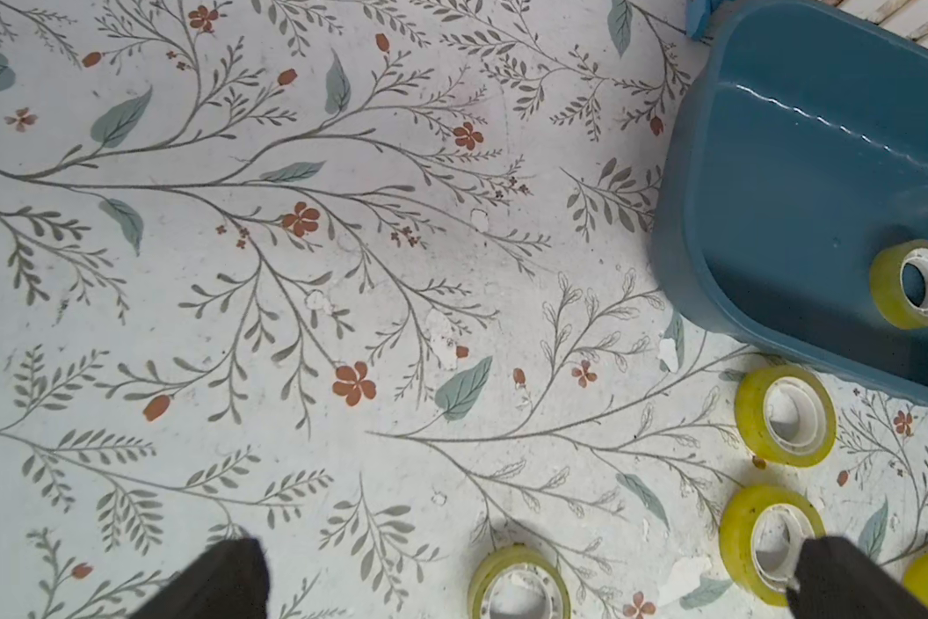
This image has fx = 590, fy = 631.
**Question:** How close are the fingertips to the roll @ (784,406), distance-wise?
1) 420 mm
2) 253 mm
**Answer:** 2

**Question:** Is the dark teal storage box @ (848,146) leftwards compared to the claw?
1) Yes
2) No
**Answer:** 2

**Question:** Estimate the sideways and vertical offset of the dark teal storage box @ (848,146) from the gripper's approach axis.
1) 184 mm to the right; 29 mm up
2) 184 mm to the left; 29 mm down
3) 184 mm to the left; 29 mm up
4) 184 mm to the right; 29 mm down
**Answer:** 4

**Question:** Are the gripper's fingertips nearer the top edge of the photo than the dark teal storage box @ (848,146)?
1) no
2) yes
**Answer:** 1

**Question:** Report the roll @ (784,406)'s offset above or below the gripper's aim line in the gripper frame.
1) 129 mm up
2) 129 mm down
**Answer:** 2

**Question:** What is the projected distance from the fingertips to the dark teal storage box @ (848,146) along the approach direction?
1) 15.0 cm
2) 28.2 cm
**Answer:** 2

